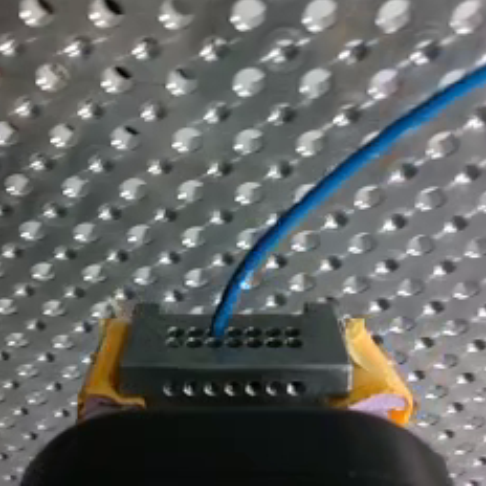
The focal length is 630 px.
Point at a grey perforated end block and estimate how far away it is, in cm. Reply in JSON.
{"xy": [277, 361], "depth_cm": 11.2}
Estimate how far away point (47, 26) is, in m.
0.183
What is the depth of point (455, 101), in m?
0.188
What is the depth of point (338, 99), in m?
0.191
